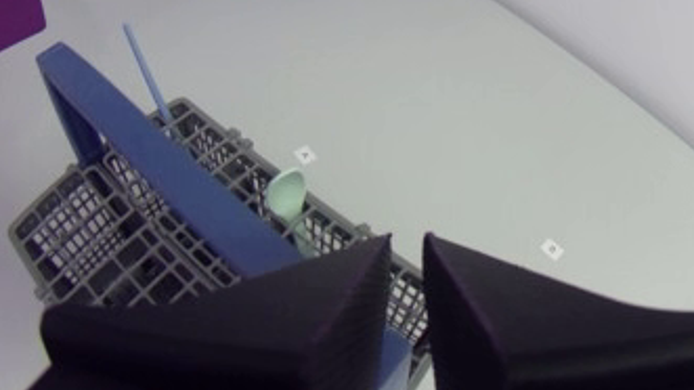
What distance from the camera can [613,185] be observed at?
427 millimetres

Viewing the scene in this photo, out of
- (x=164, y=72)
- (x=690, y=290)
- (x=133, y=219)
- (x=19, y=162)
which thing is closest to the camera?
(x=133, y=219)

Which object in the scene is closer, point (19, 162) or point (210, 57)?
point (19, 162)

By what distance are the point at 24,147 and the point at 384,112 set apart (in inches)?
15.02

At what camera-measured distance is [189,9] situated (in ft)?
1.81

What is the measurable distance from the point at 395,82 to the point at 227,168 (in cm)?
27.6

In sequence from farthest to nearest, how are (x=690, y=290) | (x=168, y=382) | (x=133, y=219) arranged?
(x=690, y=290), (x=133, y=219), (x=168, y=382)

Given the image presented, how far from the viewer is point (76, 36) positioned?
0.51m

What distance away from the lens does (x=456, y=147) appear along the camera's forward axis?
0.45 m

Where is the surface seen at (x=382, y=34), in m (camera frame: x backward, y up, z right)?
(-0.542, 0.190, 0.040)

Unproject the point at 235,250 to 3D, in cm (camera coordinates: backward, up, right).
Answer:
(-13.5, -1.6, -3.2)

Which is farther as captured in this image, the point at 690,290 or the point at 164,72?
the point at 164,72

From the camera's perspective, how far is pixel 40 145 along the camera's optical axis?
0.41 m

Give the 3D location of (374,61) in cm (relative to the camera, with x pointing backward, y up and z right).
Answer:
(-51.3, 14.7, 2.9)

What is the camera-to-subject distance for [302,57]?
509 mm

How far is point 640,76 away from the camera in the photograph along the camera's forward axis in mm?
496

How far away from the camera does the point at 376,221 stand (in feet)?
1.30

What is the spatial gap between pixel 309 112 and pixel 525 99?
0.24 m

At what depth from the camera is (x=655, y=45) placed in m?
0.46

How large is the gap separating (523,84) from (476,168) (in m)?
0.15

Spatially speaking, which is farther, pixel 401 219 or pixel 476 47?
pixel 476 47

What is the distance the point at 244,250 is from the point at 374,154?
311 millimetres

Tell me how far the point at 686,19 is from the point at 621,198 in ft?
0.74
